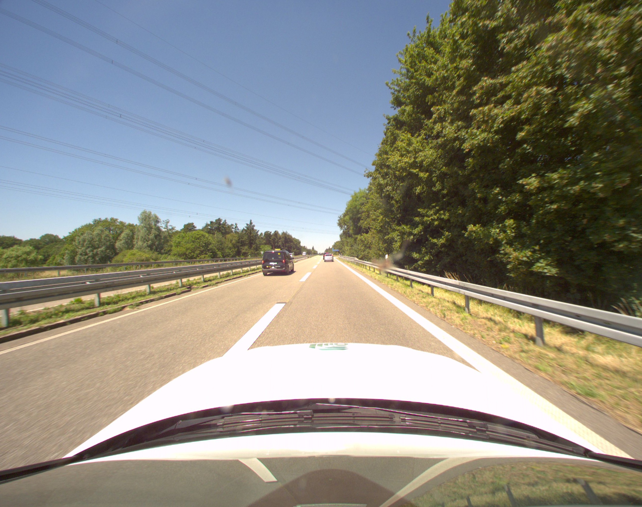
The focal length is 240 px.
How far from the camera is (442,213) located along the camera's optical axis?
9296 mm

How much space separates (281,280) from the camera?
48.6 ft

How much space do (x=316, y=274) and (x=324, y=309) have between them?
11577mm

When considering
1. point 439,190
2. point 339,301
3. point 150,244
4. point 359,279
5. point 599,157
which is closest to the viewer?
point 599,157

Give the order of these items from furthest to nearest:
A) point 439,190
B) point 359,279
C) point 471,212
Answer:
point 359,279 → point 439,190 → point 471,212

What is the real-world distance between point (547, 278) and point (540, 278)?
132 millimetres

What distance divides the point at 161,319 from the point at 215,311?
125 cm

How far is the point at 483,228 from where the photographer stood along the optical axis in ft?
24.6

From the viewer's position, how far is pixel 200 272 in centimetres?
1243

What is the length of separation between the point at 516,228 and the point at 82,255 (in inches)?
3874

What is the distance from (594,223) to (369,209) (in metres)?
31.4

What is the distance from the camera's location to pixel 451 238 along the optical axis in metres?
9.66

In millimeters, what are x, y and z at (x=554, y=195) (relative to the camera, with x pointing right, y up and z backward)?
(4945, 1214, -5189)

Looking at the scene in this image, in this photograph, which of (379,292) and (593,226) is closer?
(593,226)

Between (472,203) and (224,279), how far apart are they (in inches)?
513

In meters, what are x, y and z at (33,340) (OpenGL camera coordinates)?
(-5.47, -1.64, -4.50)

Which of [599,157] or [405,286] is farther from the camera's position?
[405,286]

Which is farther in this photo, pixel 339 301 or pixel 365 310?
pixel 339 301

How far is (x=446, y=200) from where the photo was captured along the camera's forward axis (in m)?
9.75

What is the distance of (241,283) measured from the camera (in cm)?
1321

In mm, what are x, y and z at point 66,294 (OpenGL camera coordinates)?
(-7074, -1136, -6549)

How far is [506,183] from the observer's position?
7520 mm

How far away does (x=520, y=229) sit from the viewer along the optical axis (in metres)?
6.37
